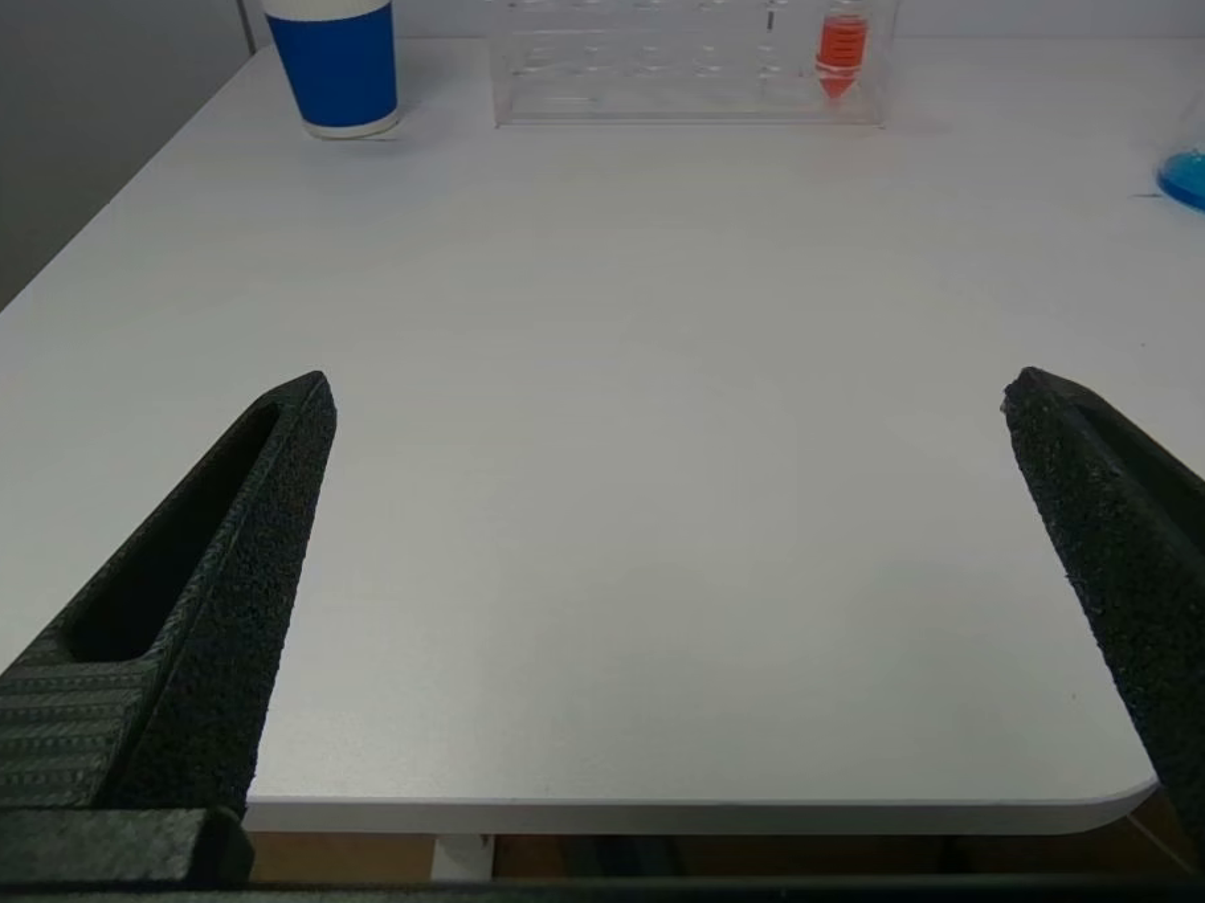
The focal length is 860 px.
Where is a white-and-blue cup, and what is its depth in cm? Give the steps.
Pixel: (327, 7)
Edge pixels: (277, 46), (392, 40)
Size in the image = sqrt((392 - 277)^2 + (46 - 40)^2) = 115 px
Actual size ≈ 6.4 cm
Distance from the camera = focal length * actual size / size in the image = 860 * 6.4 / 115 = 47.9 cm
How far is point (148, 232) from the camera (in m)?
0.43
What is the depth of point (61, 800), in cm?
6.2
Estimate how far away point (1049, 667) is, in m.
0.23
